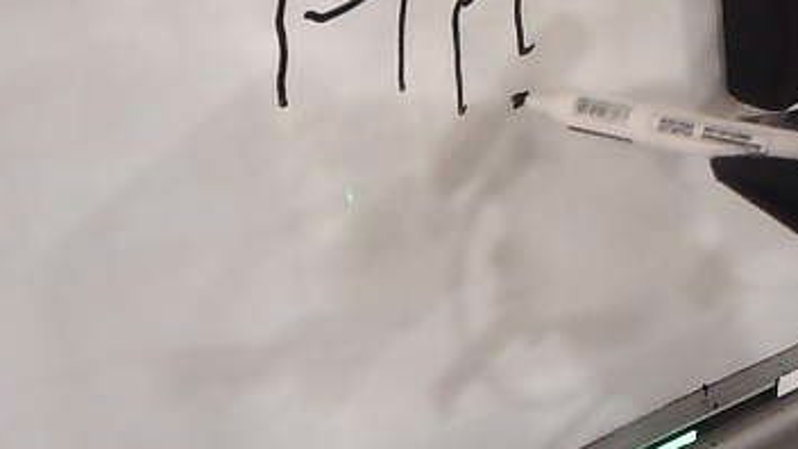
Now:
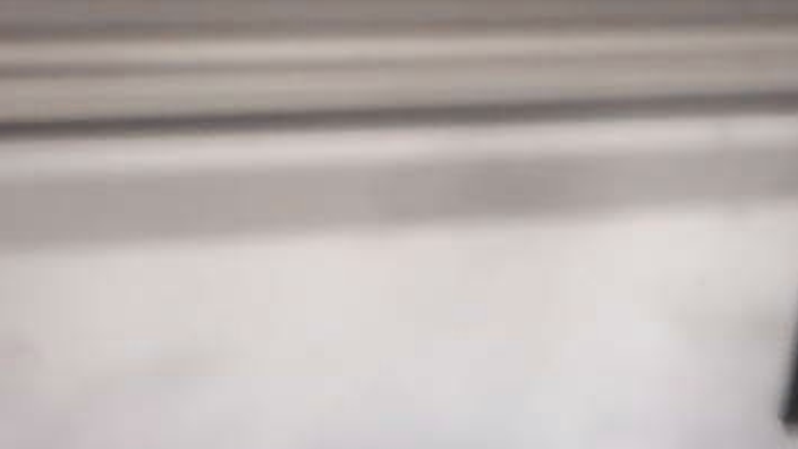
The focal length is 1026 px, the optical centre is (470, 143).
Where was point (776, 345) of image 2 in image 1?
out of view
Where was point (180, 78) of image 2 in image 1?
out of view
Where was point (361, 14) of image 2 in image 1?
out of view
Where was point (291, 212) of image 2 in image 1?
out of view
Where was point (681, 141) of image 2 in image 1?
out of view
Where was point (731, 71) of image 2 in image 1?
out of view
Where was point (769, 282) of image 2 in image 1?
out of view
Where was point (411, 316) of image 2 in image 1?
out of view
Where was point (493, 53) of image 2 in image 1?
out of view
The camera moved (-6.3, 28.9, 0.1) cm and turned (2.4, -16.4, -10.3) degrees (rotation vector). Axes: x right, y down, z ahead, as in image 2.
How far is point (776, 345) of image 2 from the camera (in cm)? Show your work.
Same point in image 1: out of view, so can't triangulate
Depth by eye ≈ 54.1 cm
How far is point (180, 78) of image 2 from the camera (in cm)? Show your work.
Same point in image 1: out of view, so can't triangulate
Depth by eye ≈ 35.6 cm
